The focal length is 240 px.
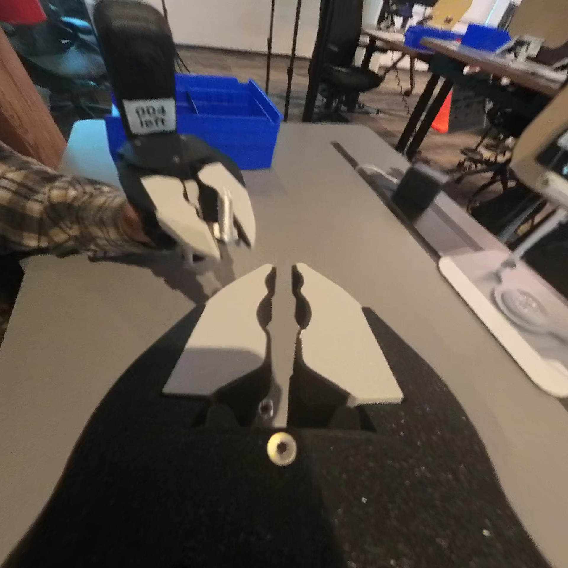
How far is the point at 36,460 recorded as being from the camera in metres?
0.197

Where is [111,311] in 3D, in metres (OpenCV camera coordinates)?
(-0.202, 0.033, 0.279)

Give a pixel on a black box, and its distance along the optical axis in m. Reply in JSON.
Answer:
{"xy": [418, 189], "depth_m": 0.483}

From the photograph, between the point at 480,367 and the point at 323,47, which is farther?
the point at 323,47

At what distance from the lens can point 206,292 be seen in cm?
31.1

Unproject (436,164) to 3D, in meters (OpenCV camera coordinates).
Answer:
(1.554, -1.225, 2.433)

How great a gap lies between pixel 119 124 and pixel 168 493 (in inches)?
18.41

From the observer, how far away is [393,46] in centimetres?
184.6

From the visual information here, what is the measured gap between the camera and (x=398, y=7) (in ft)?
9.995

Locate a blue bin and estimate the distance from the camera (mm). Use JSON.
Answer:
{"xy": [227, 129], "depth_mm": 411}

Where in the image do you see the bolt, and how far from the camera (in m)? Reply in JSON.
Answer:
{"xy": [226, 215], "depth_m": 0.153}

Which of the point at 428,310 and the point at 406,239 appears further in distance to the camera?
the point at 406,239

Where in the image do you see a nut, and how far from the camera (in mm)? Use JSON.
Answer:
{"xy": [266, 408], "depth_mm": 240}

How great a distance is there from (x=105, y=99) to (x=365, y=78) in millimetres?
2140

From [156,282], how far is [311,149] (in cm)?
49.6

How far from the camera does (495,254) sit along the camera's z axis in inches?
17.07

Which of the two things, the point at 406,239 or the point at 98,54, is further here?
the point at 98,54

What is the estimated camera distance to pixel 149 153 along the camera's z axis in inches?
7.92

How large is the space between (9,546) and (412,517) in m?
0.290

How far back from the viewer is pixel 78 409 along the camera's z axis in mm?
220

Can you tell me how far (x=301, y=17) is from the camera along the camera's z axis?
3717mm
